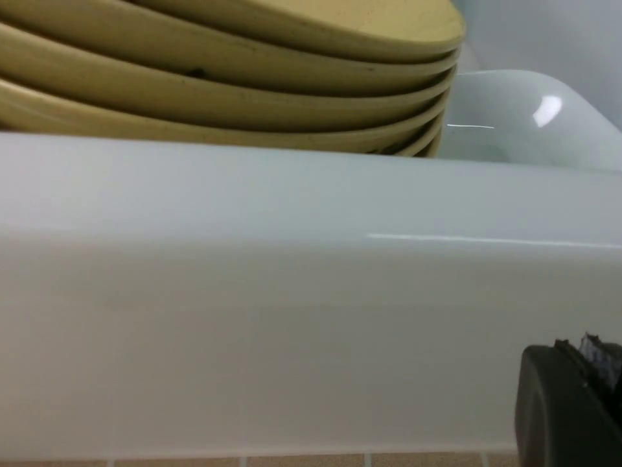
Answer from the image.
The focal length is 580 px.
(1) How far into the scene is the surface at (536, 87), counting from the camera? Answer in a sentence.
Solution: It's 35.0 centimetres away.
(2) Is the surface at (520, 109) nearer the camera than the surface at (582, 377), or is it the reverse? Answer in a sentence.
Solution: The surface at (582, 377) is the nearer one.
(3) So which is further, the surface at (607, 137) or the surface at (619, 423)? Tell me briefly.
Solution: The surface at (607, 137), I'd say.
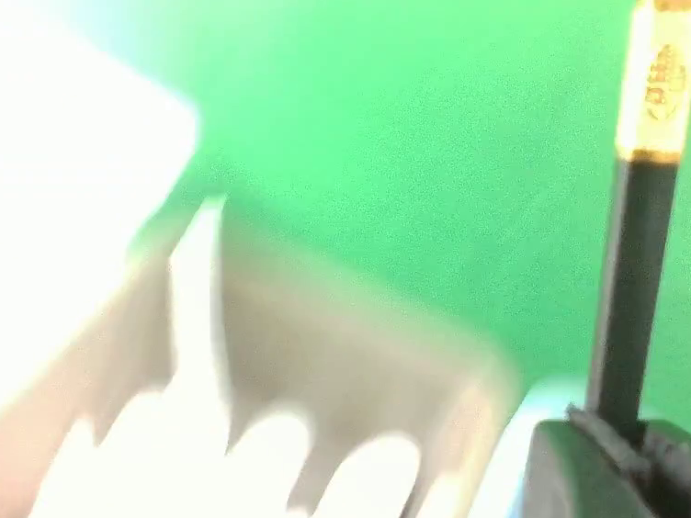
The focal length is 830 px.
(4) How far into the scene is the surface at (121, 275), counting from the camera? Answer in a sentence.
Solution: It's 46.5 centimetres away.
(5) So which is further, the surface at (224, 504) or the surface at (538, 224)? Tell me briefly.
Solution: The surface at (224, 504), I'd say.
